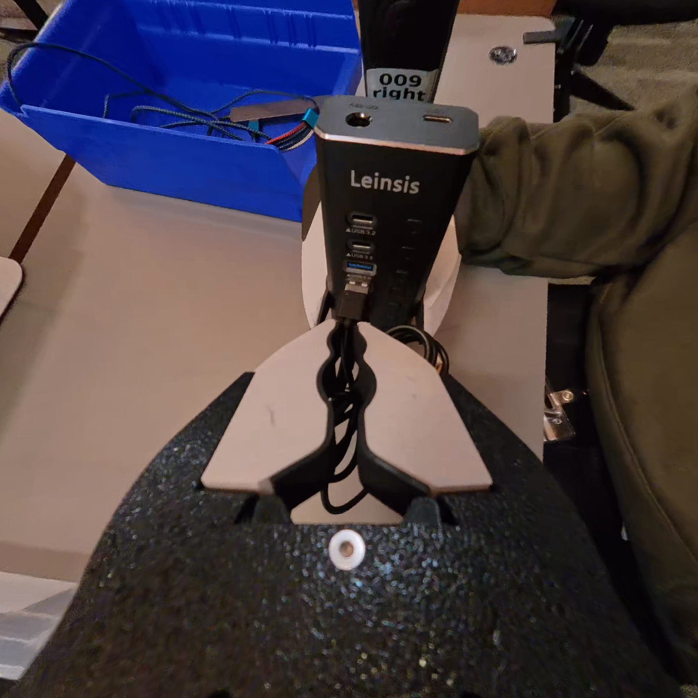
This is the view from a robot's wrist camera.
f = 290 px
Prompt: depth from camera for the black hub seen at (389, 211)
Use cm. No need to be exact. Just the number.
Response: 11

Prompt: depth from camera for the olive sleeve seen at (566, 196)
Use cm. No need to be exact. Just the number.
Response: 25

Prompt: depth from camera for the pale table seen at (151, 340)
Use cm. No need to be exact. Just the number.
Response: 31

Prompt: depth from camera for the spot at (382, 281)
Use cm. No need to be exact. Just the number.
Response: 14

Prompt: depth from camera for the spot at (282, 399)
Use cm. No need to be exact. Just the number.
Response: 8

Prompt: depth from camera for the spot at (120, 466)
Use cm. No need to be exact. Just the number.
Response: 27

